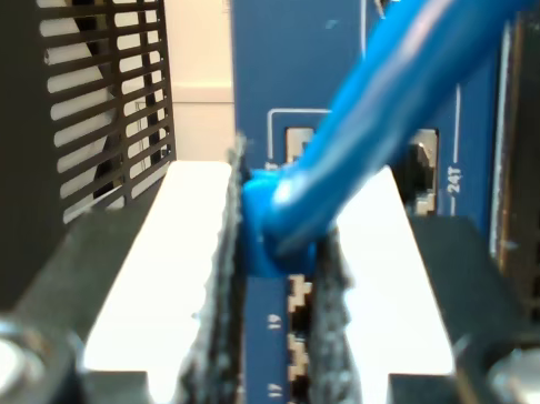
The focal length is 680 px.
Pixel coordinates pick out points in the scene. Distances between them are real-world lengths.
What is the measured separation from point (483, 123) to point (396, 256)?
0.136 feet

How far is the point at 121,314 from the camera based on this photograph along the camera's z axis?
7.5 cm

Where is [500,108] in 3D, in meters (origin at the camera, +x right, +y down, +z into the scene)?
(0.037, -0.015, 0.108)

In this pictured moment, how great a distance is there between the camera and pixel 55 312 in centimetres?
7.5

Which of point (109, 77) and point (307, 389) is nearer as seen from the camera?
point (307, 389)

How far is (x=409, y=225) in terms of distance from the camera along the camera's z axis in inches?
3.60

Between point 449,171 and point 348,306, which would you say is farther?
point 449,171

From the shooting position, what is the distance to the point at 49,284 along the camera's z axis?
8.0 centimetres

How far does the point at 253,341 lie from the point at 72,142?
282 millimetres

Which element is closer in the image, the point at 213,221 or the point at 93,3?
the point at 213,221

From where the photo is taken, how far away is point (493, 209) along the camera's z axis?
11.4 cm

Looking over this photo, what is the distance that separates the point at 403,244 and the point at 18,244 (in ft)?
0.969

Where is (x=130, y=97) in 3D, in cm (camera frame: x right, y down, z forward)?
(-9.6, -7.2, 47.0)

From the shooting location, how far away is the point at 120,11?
1.461 ft

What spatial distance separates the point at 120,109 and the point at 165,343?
39.8 centimetres

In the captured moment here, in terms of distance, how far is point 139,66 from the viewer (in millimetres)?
491

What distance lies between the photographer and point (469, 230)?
90 millimetres
